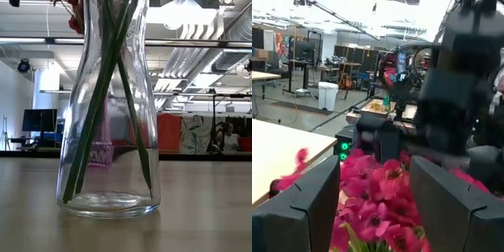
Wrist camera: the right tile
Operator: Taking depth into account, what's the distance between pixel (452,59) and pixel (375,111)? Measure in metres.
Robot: Pixel (375,111) lies at a distance from pixel (452,59) of about 1.781 m.
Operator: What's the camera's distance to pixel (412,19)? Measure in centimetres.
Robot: The distance between the lens and pixel (412,19) is 519.9 cm.
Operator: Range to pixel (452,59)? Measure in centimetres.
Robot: Pixel (452,59) lies at roughly 24.0 cm from the camera.
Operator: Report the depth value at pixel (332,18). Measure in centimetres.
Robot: Along the camera's viewing axis, pixel (332,18) is 535.5 cm out.
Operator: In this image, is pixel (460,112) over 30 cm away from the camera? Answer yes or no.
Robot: no
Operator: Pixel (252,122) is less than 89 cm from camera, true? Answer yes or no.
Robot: no
